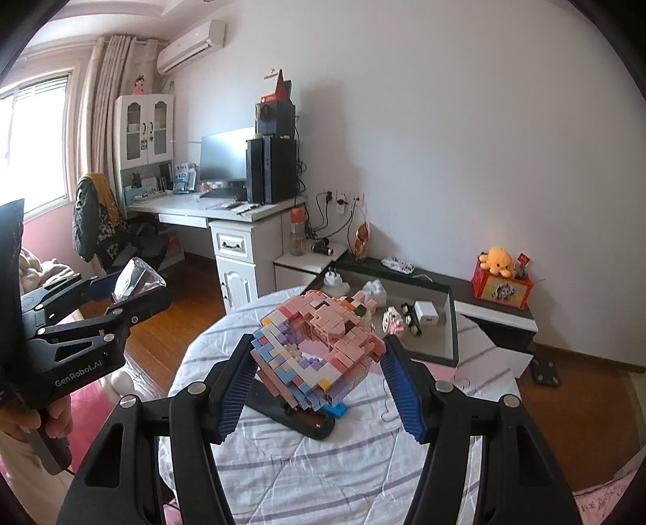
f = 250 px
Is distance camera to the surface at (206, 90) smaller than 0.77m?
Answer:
No.
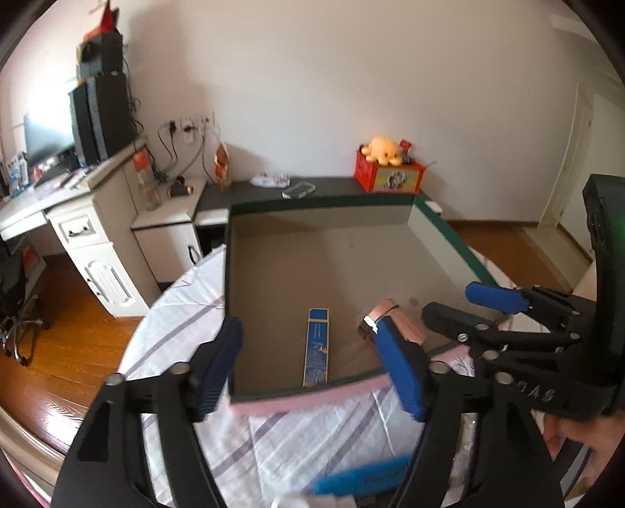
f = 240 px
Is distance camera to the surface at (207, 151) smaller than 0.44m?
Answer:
No.
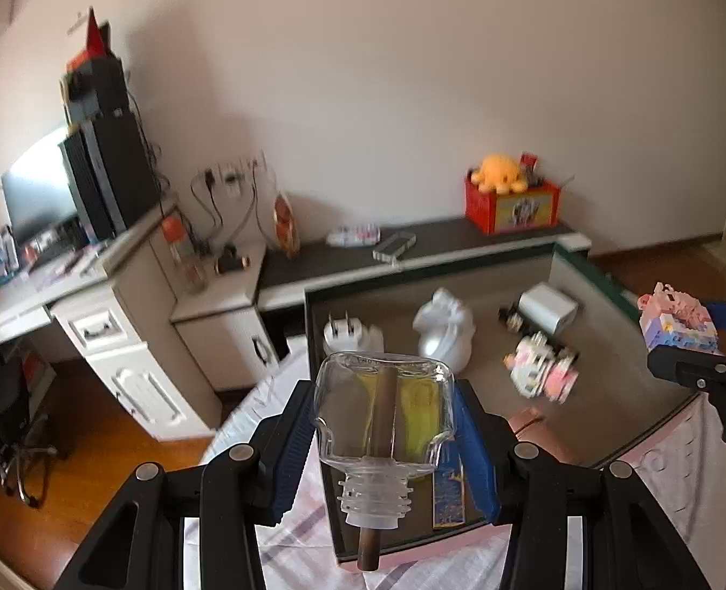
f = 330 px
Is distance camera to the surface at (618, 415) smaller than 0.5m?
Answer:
Yes.
